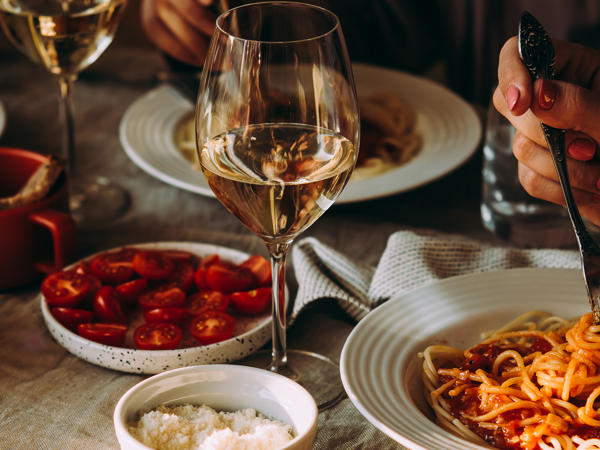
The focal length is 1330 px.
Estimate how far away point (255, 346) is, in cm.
83.9
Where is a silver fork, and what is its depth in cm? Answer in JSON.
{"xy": [591, 252], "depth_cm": 78.9}
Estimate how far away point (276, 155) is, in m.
0.721
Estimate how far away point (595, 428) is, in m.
0.748
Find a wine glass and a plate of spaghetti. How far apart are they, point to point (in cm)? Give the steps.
Wine glass: pixel (280, 145), depth ≈ 72.2 cm
Plate of spaghetti: pixel (568, 378), depth ≈ 75.2 cm
Gap across the image ≈ 20.7 cm
Depth gap = 75.2 − 72.2 = 3.0 cm
Distance = √(gap across the image² + depth gap²) = √(20.7² + 3.0²) = 20.9 cm
